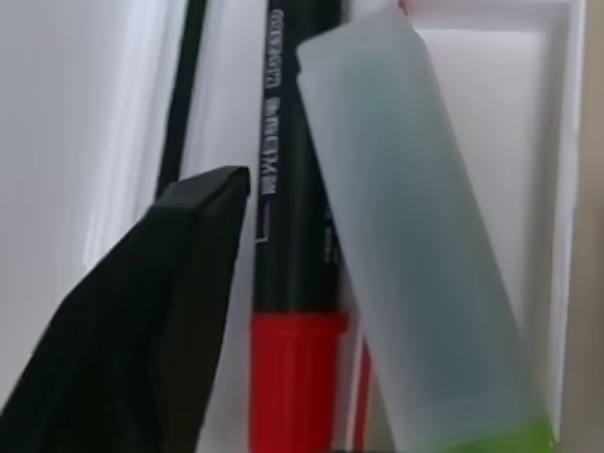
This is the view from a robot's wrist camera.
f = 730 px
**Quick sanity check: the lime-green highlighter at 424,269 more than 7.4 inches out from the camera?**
No.

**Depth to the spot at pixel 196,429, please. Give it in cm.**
10.3 centimeters.

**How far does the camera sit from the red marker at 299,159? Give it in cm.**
14.7 centimeters.

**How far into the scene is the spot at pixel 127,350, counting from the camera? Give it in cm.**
8.4 centimeters.

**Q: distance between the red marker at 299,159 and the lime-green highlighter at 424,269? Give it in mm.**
35 millimeters.

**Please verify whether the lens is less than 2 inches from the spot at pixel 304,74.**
No.

